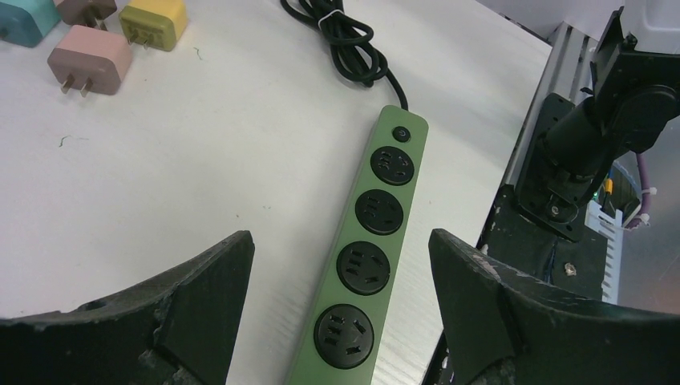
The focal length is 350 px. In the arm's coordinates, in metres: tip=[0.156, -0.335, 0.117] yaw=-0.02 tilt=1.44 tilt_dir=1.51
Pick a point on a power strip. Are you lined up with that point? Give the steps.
Power strip: pixel (346, 321)
Spot straight below the gripper: (306, 300)
Offset right in the image ≈ 0.020 m
Offset up in the image ≈ -0.019 m
Image right, in the arm's axes = (cos(yaw), sin(yaw)) = (cos(-0.02), sin(-0.02)) = (1.000, -0.020)
Image up, in the arm's axes = (-sin(yaw), cos(yaw)) = (0.020, 1.000)
Move = offset right × image right + offset up × image up = 0.020 × (1.000, -0.020) + (-0.019) × (0.020, 1.000) = (0.020, -0.019) m
Goal = tip + move = (0.156, -0.335) + (0.020, -0.019) = (0.176, -0.354) m
Distance to move = √(0.020² + (-0.019)²) = 0.028 m
Lined up (within 0.02 m)? 0.028 ≥ 0.02, so no
